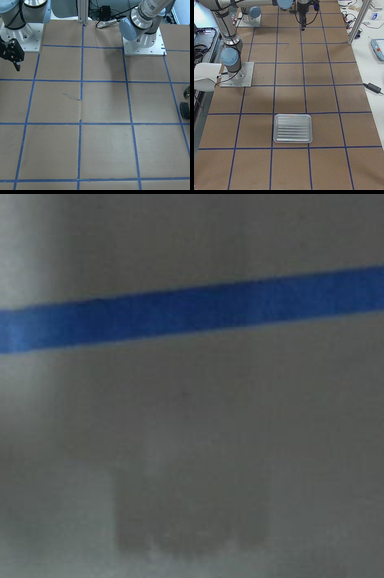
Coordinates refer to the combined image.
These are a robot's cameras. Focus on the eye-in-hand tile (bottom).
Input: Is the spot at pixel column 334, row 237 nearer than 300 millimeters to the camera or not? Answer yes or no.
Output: yes
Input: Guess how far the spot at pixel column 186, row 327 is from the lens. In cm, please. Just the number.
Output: 17
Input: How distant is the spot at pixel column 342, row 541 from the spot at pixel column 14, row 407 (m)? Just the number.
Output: 0.09
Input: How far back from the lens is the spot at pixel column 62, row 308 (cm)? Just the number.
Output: 16
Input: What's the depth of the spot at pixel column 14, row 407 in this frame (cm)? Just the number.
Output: 17
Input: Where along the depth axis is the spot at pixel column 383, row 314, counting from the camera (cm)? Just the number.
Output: 17
